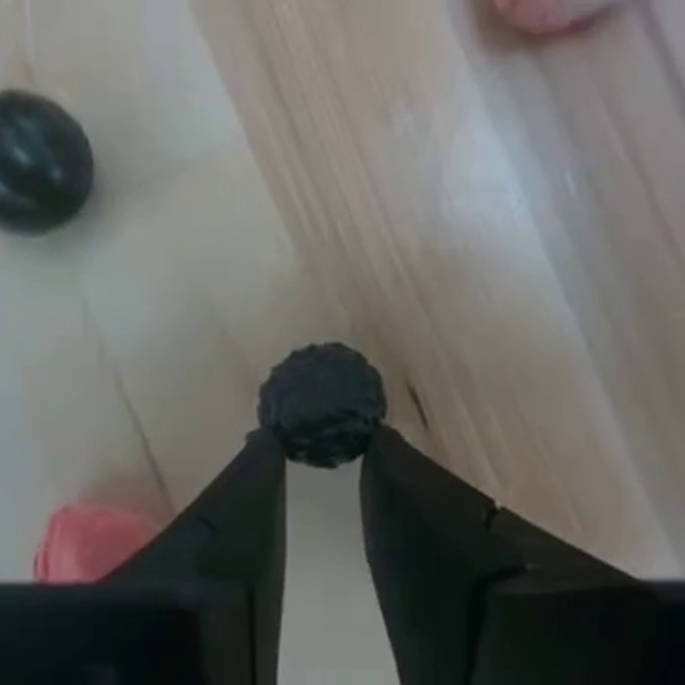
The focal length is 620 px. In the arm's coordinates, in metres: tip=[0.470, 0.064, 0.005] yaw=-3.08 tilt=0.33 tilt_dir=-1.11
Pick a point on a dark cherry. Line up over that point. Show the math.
Dark cherry: pixel (23, 160)
Going straight down, the gripper lands at: (320, 450)
Gap right in the image ≈ -0.052 m
Gap up in the image ≈ 0.050 m
Image right, in the arm's axes = (cos(yaw), sin(yaw)) = (cos(-3.08), sin(-3.08)) = (-0.998, -0.062)
Image up, in the arm's axes = (-sin(yaw), cos(yaw)) = (0.062, -0.998)
Move = gap right · image right + gap up · image up = -0.052 · (-0.998, -0.062) + 0.050 · (0.062, -0.998) = (0.055, -0.047) m
New position = tip + move = (0.470, 0.064) + (0.055, -0.047) = (0.525, 0.017) m
Length of the move = √(0.055² + (-0.047)²) = 0.072 m
Lined up already (within 0.02 m)? 0.072 ≥ 0.02, so no
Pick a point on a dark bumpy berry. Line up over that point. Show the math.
Dark bumpy berry: pixel (322, 398)
Going straight down, the gripper lands at: (320, 450)
Gap right in the image ≈ 0.001 m
Gap up in the image ≈ 0.009 m
Image right, in the arm's axes = (cos(yaw), sin(yaw)) = (cos(-3.08), sin(-3.08)) = (-0.998, -0.062)
Image up, in the arm's axes = (-sin(yaw), cos(yaw)) = (0.062, -0.998)
Move = gap right · image right + gap up · image up = 0.001 · (-0.998, -0.062) + 0.009 · (0.062, -0.998) = (0.000, -0.009) m
New position = tip + move = (0.470, 0.064) + (0.000, -0.009) = (0.470, 0.055) m
Length of the move = √(0.000² + (-0.009)²) = 0.009 m
Lined up already (within 0.02 m)? 0.009 < 0.02, so yes
